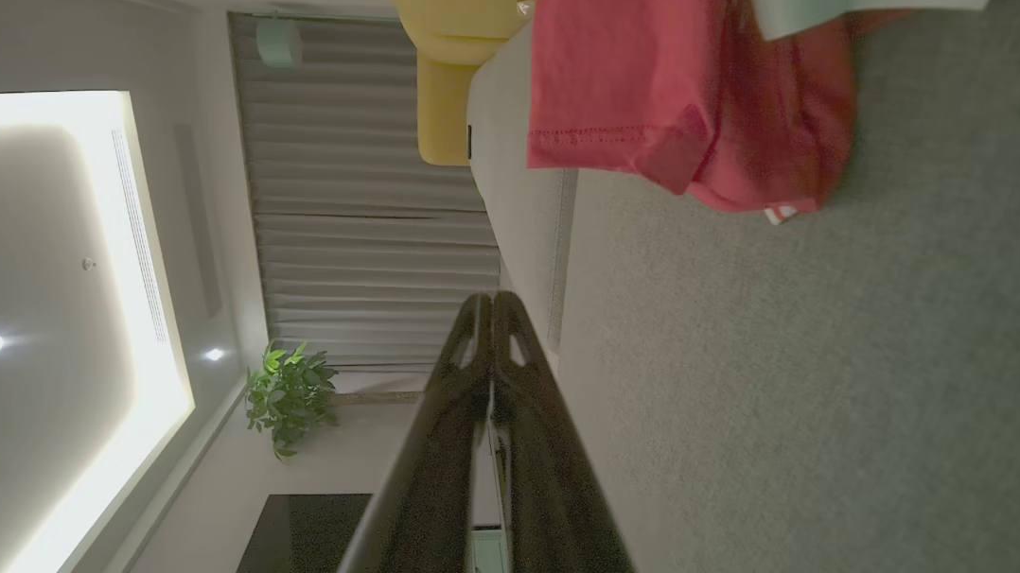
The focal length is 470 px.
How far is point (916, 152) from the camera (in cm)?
11.3
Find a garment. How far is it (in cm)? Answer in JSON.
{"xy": [638, 33], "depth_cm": 16.6}
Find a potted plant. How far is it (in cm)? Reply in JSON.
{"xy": [287, 393], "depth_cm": 334.6}
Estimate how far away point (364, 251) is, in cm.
401.0
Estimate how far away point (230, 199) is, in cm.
374.0
